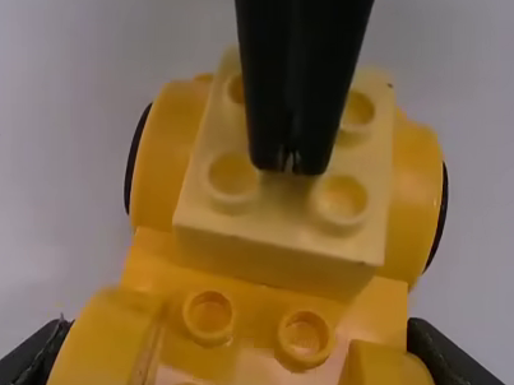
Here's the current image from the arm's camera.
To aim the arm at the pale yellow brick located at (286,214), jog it 0.008 m to the right and 0.036 m up.
